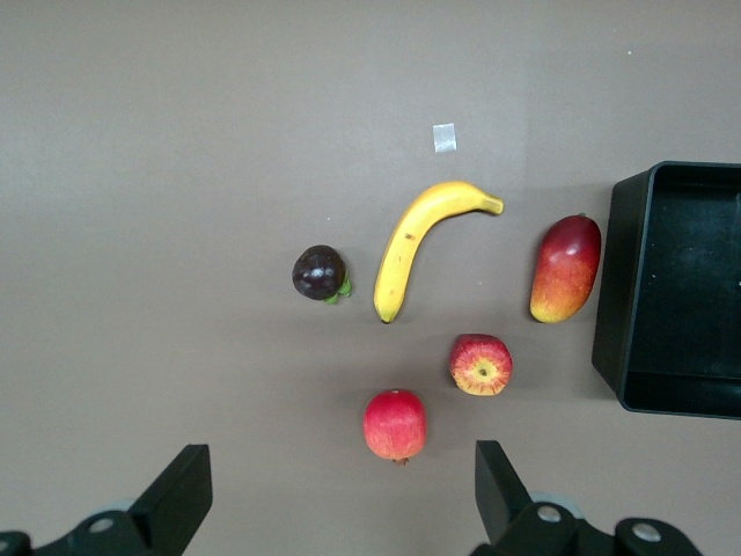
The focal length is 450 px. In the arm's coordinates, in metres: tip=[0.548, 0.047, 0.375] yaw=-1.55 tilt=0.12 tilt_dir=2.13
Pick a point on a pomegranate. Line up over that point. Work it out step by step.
Pomegranate: pixel (395, 422)
Where the gripper would land: (396, 292)
Gap right in the picture ≈ -0.002 m
Gap up in the picture ≈ -0.141 m
Picture right, in the arm's axes = (cos(yaw), sin(yaw)) = (cos(-1.55), sin(-1.55)) = (0.021, -1.000)
Picture up, in the arm's axes = (-sin(yaw), cos(yaw)) = (1.000, 0.021)
Move = gap right × picture right + gap up × picture up = -0.002 × (0.021, -1.000) + (-0.141) × (1.000, 0.021) = (-0.141, -0.001) m
New position = tip + move = (0.548, 0.047) + (-0.141, -0.001) = (0.407, 0.046) m
Distance to move = √((-0.141)² + (-0.001)²) = 0.141 m
Lined up before the move (within 0.02 m)? 0.141 ≥ 0.02, so no
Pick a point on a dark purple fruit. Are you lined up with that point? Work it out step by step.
Dark purple fruit: pixel (320, 271)
Where the gripper would land: (396, 292)
Gap right in the picture ≈ -0.082 m
Gap up in the picture ≈ 0.027 m
Picture right, in the arm's axes = (cos(yaw), sin(yaw)) = (cos(-1.55), sin(-1.55)) = (0.021, -1.000)
Picture up, in the arm's axes = (-sin(yaw), cos(yaw)) = (1.000, 0.021)
Move = gap right × picture right + gap up × picture up = -0.082 × (0.021, -1.000) + 0.027 × (1.000, 0.021) = (0.025, 0.083) m
New position = tip + move = (0.548, 0.047) + (0.025, 0.083) = (0.573, 0.130) m
Distance to move = √(0.025² + 0.083²) = 0.087 m
Lined up (within 0.02 m)? 0.087 ≥ 0.02, so no
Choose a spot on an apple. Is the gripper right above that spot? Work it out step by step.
Apple: pixel (479, 356)
Where the gripper would land: (396, 292)
Gap right in the picture ≈ 0.090 m
Gap up in the picture ≈ -0.064 m
Picture right, in the arm's axes = (cos(yaw), sin(yaw)) = (cos(-1.55), sin(-1.55)) = (0.021, -1.000)
Picture up, in the arm's axes = (-sin(yaw), cos(yaw)) = (1.000, 0.021)
Move = gap right × picture right + gap up × picture up = 0.090 × (0.021, -1.000) + (-0.064) × (1.000, 0.021) = (-0.062, -0.091) m
New position = tip + move = (0.548, 0.047) + (-0.062, -0.091) = (0.486, -0.044) m
Distance to move = √((-0.062)² + (-0.091)²) = 0.110 m
Lined up (within 0.02 m)? 0.110 ≥ 0.02, so no
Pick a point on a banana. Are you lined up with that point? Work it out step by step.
Banana: pixel (446, 199)
Where the gripper would land: (396, 292)
Gap right in the picture ≈ 0.054 m
Gap up in the picture ≈ 0.101 m
Picture right, in the arm's axes = (cos(yaw), sin(yaw)) = (cos(-1.55), sin(-1.55)) = (0.021, -1.000)
Picture up, in the arm's axes = (-sin(yaw), cos(yaw)) = (1.000, 0.021)
Move = gap right × picture right + gap up × picture up = 0.054 × (0.021, -1.000) + 0.101 × (1.000, 0.021) = (0.102, -0.052) m
New position = tip + move = (0.548, 0.047) + (0.102, -0.052) = (0.650, -0.005) m
Distance to move = √(0.102² + (-0.052)²) = 0.114 m
Lined up (within 0.02 m)? 0.114 ≥ 0.02, so no
